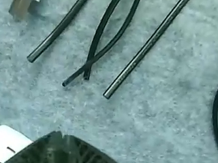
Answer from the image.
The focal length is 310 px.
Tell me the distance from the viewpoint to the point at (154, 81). 22.1 cm
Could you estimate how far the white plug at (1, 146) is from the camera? 20.8 cm
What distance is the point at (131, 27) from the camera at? 21.6 cm
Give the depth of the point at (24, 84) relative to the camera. 22.2 cm
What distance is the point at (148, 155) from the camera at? 22.7 cm
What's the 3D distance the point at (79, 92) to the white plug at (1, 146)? 6.7 cm
